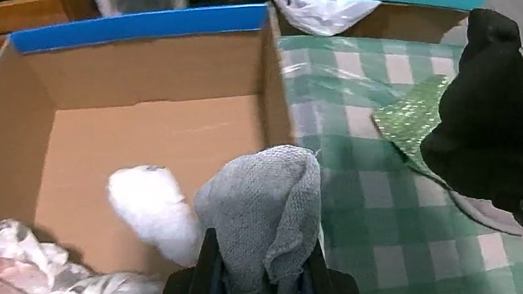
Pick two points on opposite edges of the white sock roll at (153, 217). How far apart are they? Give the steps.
Actual size ≈ 4.7 cm
Endpoints: (132, 230), (186, 199)
Apparent size = √((186 − 132)² + (230 − 199)²) = 62 px
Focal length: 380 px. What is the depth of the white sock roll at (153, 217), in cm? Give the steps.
Distance from the camera = focal length × actual size ÷ apparent size = 380 × 4.7 ÷ 62 = 28.8 cm
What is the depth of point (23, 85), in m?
0.289
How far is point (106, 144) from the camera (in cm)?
33.8
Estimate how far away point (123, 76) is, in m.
0.325
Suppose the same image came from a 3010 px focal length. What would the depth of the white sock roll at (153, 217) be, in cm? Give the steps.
Distance from the camera = focal length × actual size ÷ apparent size = 3010 × 4.7 ÷ 62 = 228.2 cm
